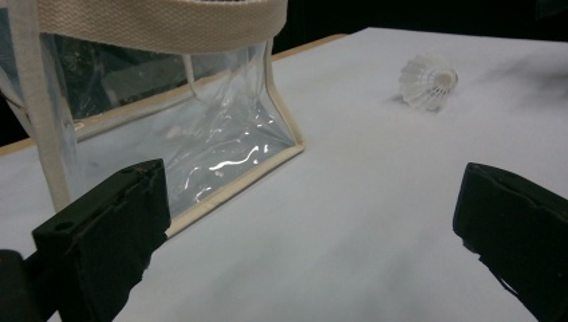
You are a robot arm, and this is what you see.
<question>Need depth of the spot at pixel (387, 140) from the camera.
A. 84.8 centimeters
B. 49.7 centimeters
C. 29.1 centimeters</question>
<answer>C.</answer>
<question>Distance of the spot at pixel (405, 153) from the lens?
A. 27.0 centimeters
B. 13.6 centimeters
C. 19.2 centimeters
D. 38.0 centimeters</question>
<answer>A.</answer>
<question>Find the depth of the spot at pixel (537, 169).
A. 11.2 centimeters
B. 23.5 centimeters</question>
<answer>B.</answer>
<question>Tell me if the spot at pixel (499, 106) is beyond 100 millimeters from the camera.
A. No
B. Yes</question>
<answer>B.</answer>
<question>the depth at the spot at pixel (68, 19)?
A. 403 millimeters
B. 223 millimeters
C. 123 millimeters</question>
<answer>C.</answer>
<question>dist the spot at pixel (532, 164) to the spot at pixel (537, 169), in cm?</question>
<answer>0.8 centimeters</answer>
